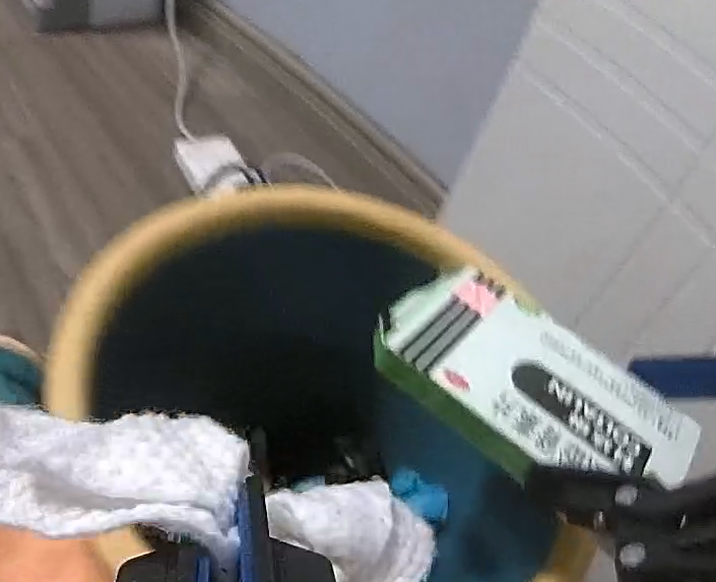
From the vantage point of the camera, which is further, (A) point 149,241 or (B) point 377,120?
(B) point 377,120

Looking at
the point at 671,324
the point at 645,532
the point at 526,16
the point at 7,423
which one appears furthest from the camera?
the point at 526,16

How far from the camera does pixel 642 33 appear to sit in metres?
0.37

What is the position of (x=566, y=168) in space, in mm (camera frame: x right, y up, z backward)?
(161, 94, -453)

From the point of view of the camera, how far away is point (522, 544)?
27.6cm

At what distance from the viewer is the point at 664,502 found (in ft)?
0.52

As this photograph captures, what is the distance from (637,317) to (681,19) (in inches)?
8.36

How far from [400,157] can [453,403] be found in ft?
1.94

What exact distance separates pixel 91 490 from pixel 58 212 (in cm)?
59.5

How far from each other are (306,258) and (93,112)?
579mm

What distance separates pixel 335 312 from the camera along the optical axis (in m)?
0.38

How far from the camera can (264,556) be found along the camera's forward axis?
8.8 centimetres

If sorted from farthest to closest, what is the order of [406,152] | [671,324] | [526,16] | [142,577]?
[406,152] → [526,16] → [671,324] → [142,577]

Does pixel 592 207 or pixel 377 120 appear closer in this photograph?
pixel 592 207

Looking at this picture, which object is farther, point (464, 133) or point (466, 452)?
point (464, 133)

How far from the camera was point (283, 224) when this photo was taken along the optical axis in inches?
12.97

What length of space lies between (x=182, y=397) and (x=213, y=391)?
0.097 feet

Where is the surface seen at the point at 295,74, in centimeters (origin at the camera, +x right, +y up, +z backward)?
(-8.2, 31.7, -87.6)

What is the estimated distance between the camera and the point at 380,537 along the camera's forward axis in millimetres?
124

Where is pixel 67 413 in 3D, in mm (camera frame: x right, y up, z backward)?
(-104, -44, -205)

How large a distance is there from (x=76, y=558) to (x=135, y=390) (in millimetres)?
109

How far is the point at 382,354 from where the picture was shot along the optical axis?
0.24 metres

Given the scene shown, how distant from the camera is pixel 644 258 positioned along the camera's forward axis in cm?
41.8
